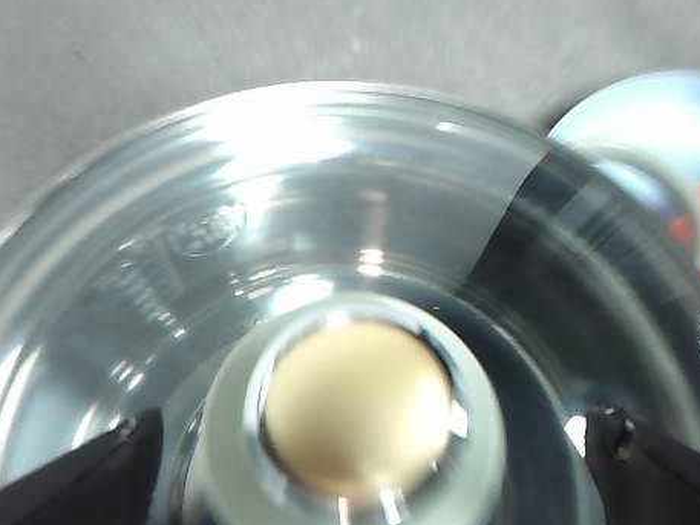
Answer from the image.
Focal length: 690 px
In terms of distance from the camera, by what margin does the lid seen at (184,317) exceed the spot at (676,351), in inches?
about 1.9 in
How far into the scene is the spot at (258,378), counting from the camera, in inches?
about 5.5 in
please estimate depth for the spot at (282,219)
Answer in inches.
about 9.4 in
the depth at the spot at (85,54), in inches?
about 15.8 in
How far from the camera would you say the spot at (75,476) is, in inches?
about 4.0 in
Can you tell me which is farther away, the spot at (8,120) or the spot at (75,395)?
the spot at (8,120)
